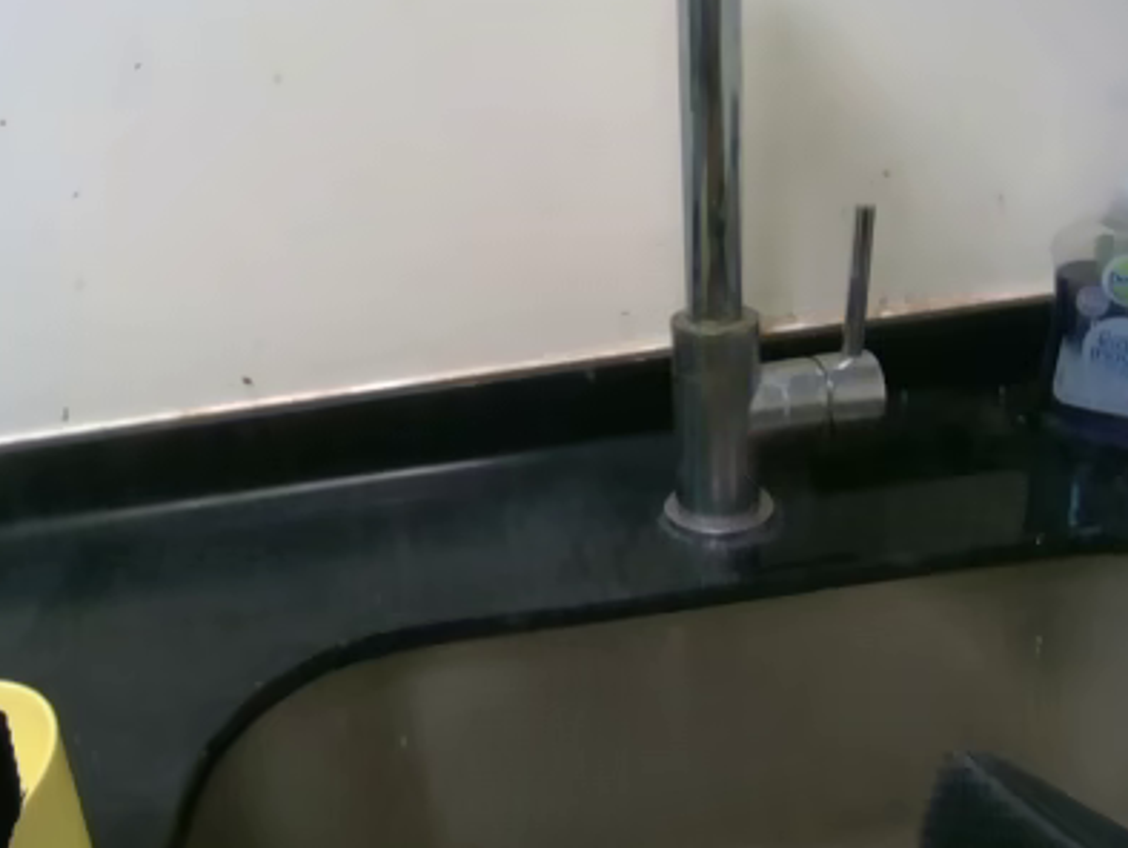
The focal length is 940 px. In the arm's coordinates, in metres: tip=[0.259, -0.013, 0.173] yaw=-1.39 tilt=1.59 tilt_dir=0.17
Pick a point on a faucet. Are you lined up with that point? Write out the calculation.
Faucet: at (708, 242)
Where the gripper would land if it went straight down: below the image
Gap right in the image ≈ 0.088 m
Gap up in the image ≈ 0.305 m
Image right, in the arm's axes = (cos(yaw), sin(yaw)) = (cos(-1.39), sin(-1.39)) = (0.180, -0.984)
Image up, in the arm's axes = (-sin(yaw), cos(yaw)) = (0.984, 0.180)
Move = gap right · image right + gap up · image up = 0.088 · (0.180, -0.984) + 0.305 · (0.984, 0.180) = (0.316, -0.032) m
New position = tip + move = (0.259, -0.013) + (0.316, -0.032) = (0.575, -0.045) m
Length of the move = √(0.316² + (-0.032)²) = 0.318 m
Lined up (within 0.02 m)? 0.318 ≥ 0.02, so no
